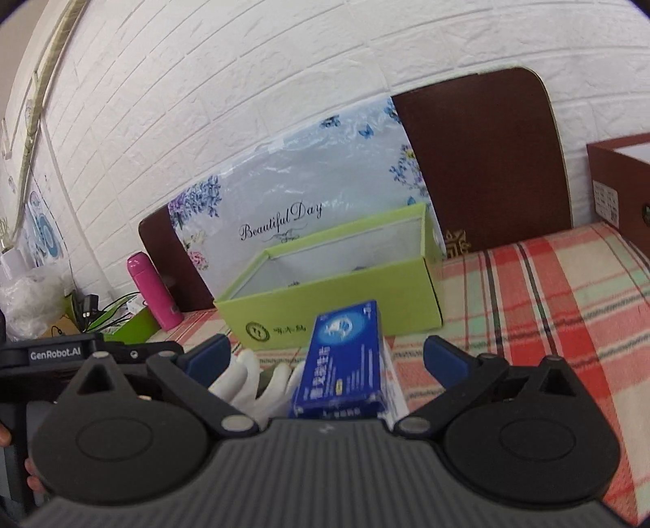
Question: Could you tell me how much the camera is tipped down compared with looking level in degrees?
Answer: 23

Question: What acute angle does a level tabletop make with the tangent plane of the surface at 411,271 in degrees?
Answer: 90

